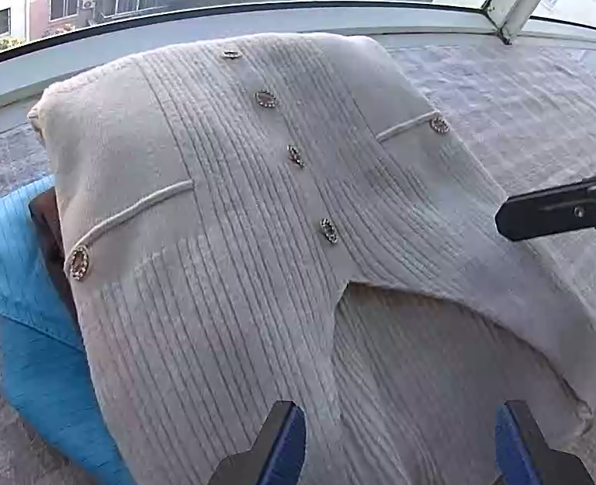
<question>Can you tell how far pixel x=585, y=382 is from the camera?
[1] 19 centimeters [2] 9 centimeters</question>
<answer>1</answer>
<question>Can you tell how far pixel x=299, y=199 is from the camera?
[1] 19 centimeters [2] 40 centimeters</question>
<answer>1</answer>
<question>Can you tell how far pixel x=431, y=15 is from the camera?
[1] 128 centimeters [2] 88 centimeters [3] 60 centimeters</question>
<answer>3</answer>
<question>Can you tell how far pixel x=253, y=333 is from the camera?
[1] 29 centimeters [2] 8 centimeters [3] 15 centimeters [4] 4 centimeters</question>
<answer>3</answer>
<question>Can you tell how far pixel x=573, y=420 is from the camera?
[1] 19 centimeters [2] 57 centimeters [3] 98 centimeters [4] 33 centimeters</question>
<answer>1</answer>
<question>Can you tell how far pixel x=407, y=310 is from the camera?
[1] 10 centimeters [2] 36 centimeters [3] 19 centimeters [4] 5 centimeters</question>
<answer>3</answer>
